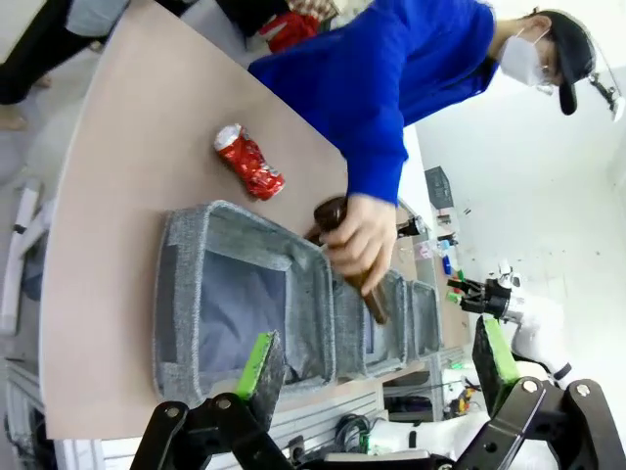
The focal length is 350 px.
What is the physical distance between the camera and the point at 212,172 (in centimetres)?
50.1

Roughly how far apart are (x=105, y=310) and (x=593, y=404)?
388 millimetres

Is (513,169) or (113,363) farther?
(513,169)

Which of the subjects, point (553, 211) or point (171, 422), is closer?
point (171, 422)

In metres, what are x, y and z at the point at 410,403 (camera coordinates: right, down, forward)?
(0.646, 1.094, 2.144)

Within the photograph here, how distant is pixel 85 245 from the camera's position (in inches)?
12.36

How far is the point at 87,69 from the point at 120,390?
143.8 cm

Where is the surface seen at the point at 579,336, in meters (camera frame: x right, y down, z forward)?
(2.501, 0.903, 2.586)

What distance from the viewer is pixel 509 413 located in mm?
76

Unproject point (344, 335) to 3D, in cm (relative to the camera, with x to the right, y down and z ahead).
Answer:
(5.4, 16.5, 60.0)

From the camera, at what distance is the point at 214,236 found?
0.461 m

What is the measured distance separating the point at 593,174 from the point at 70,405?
153.83 inches

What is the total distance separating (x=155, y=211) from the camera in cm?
40.0

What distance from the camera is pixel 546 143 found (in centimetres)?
269.2

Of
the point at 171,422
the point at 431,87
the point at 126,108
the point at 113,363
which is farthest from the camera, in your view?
the point at 431,87

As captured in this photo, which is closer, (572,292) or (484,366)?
(484,366)

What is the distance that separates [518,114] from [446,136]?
0.724 metres

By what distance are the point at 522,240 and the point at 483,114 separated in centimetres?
127.1

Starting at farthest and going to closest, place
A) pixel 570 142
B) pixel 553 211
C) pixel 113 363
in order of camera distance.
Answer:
pixel 553 211 > pixel 570 142 > pixel 113 363

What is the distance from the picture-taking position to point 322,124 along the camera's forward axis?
856 millimetres

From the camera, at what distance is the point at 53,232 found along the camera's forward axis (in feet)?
0.932

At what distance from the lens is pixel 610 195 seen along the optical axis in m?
2.576

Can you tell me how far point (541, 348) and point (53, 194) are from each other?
1.560 meters
